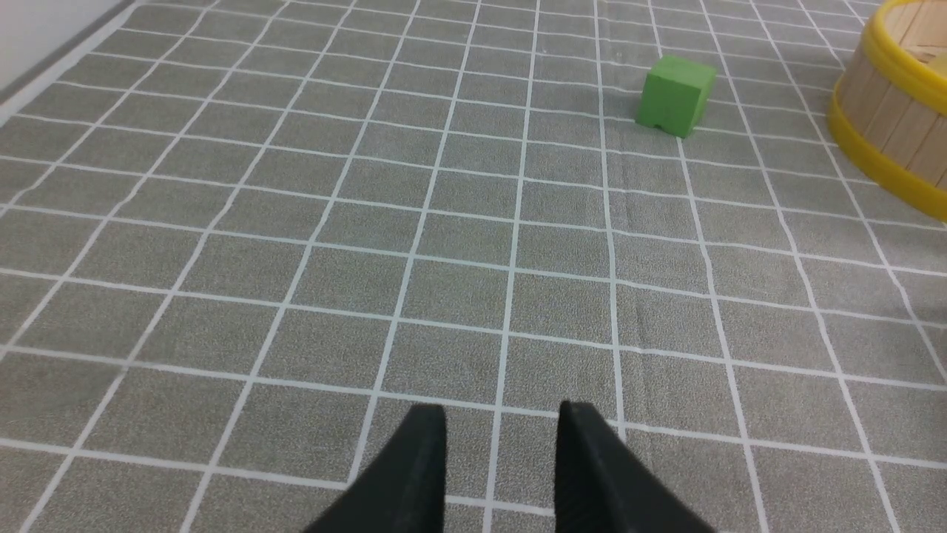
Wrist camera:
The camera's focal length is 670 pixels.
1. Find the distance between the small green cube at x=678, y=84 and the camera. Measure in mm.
408 mm, roughly.
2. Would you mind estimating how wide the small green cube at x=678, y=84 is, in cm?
Something like 4 cm.
